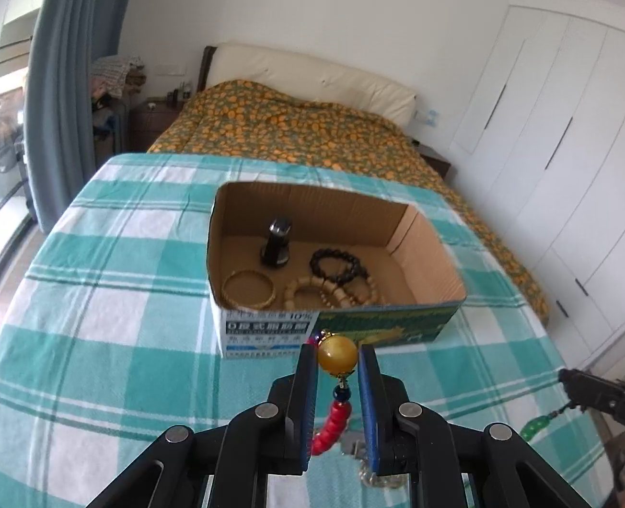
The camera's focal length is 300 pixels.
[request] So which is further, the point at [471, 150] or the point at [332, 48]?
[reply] point at [471, 150]
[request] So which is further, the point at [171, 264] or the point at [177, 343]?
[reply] point at [171, 264]
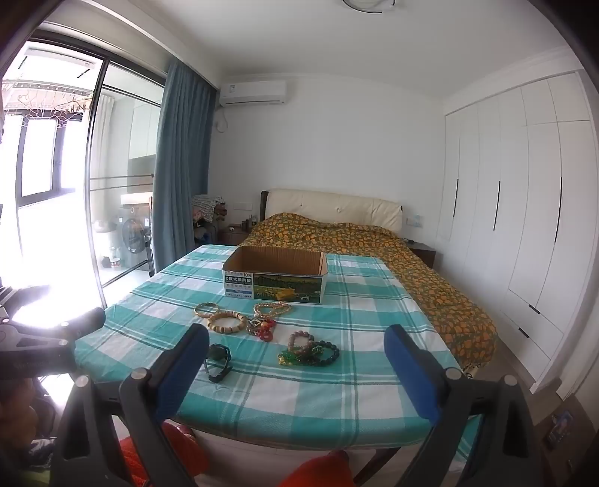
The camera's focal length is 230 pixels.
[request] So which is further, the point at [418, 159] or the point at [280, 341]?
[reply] point at [418, 159]
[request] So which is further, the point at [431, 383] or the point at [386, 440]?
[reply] point at [386, 440]
